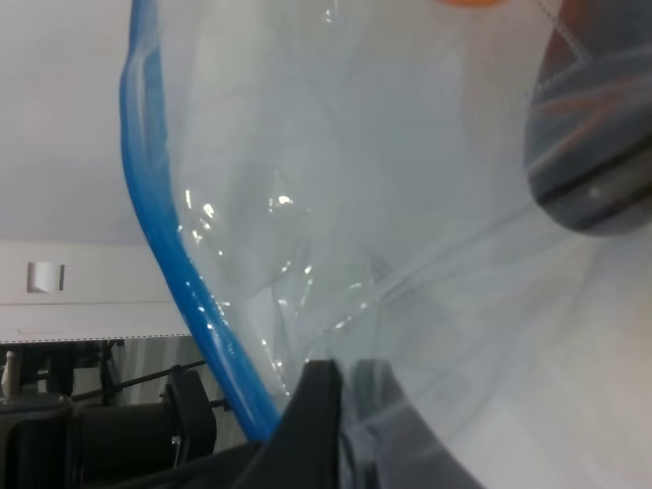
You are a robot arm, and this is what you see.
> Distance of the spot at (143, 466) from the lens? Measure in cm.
Roughly 61.1 cm.
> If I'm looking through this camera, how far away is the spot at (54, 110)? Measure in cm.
Roughly 91.1 cm.
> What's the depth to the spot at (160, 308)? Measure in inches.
Roughly 68.9 in.
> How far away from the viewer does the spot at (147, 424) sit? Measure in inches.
Roughly 24.6 in.
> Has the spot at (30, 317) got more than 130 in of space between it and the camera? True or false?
False.
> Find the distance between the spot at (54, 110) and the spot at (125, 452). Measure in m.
Roughly 0.540 m.
